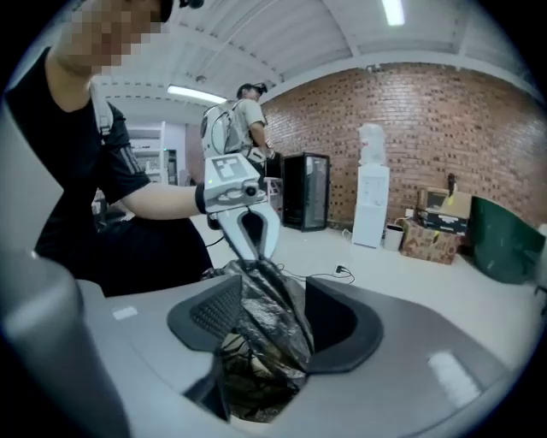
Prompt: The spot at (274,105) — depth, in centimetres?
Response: That's 213.2 cm.

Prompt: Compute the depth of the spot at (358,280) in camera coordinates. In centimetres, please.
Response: About 75.9 cm.

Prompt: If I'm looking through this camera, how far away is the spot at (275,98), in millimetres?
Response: About 2081 mm from the camera.

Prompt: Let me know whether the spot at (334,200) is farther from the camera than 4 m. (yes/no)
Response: no

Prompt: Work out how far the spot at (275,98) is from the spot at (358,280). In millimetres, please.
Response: It comes to 3129 mm.

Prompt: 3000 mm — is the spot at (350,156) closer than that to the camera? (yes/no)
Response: yes

